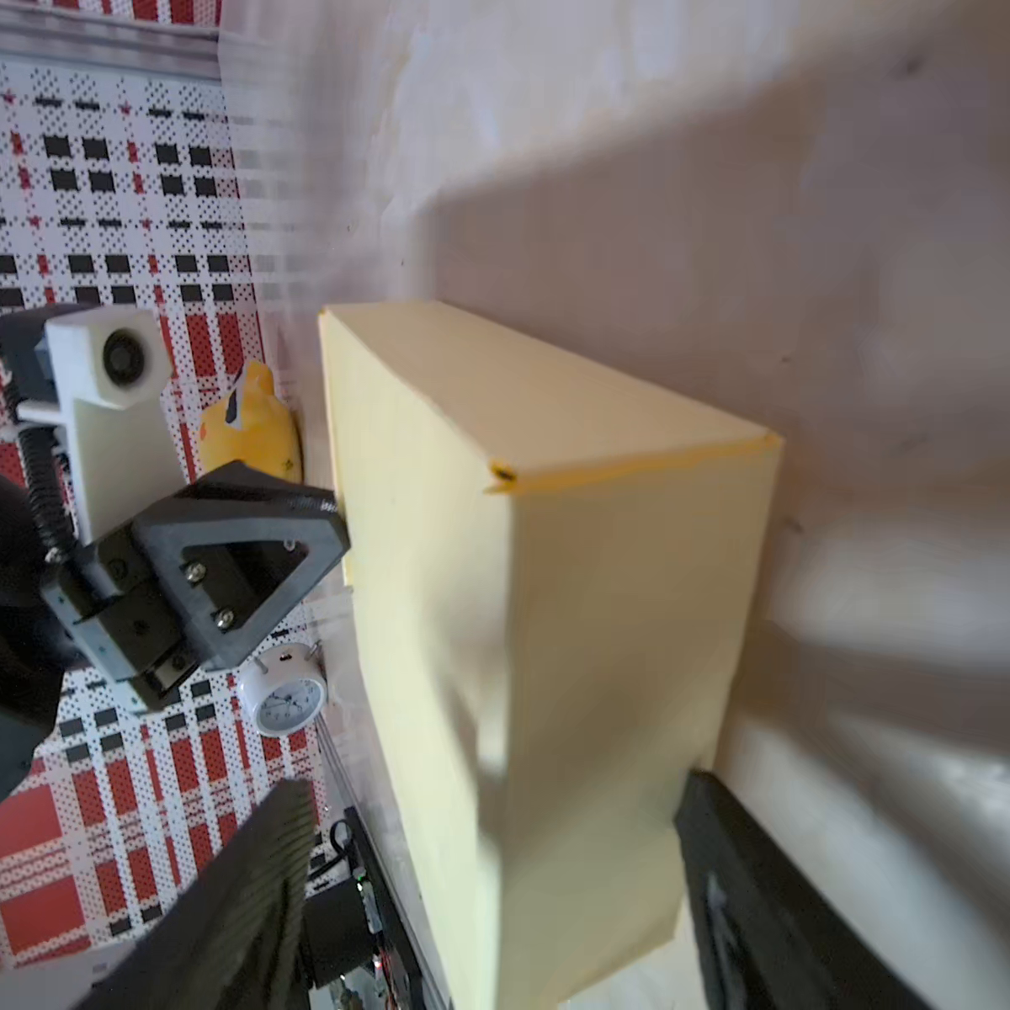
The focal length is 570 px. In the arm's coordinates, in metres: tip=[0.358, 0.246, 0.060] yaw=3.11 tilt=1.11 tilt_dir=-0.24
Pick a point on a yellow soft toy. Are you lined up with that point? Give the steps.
Yellow soft toy: at (250, 429)
Going straight down, the gripper lands at: (709, 717)
Gap right in the image ≈ -0.431 m
Gap up in the image ≈ -0.007 m (measured in the arm's xy plane; from this camera angle, the point appears above the landing spot)
Image right, in the arm's axes = (cos(yaw), sin(yaw)) = (cos(3.11), sin(3.11)) = (-1.000, 0.032)
Image up, in the arm's axes = (-sin(yaw), cos(yaw)) = (-0.032, -1.000)
Move = gap right · image right + gap up · image up = -0.431 · (-1.000, 0.032) + (-0.007) · (-0.032, -1.000) = (0.431, -0.007) m
Goal = tip + move = (0.358, 0.246) + (0.431, -0.007) = (0.789, 0.239) m
Length of the move = √(0.431² + (-0.007)²) = 0.431 m
Lined up (within 0.02 m)? 0.431 ≥ 0.02, so no
